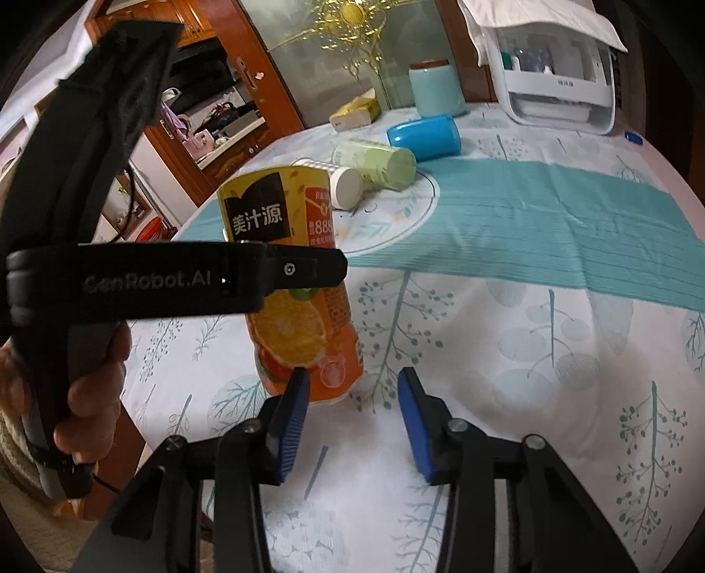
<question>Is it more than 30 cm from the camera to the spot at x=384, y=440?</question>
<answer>no</answer>
